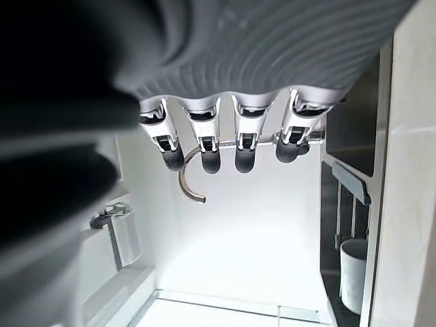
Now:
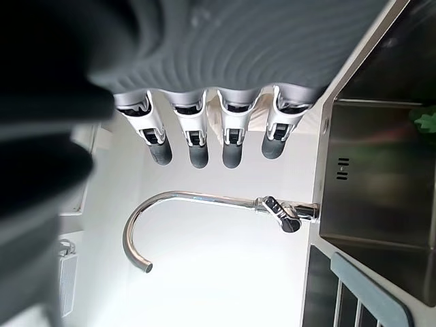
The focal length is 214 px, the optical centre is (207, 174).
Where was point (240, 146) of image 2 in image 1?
moved
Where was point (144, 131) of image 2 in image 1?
moved
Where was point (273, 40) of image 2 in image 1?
moved
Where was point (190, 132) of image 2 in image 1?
moved
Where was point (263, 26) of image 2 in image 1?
moved
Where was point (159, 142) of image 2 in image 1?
moved
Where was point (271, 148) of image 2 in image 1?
moved
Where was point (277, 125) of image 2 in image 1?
moved
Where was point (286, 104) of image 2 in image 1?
on the gripper
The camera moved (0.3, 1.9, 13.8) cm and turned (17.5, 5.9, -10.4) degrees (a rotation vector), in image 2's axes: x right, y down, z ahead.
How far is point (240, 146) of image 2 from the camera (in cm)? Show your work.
In image 1: it moved, so can't triangulate
Estimated depth ≈ 16.2 cm
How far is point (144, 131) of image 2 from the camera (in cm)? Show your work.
In image 1: it moved, so can't triangulate
Estimated depth ≈ 16.1 cm
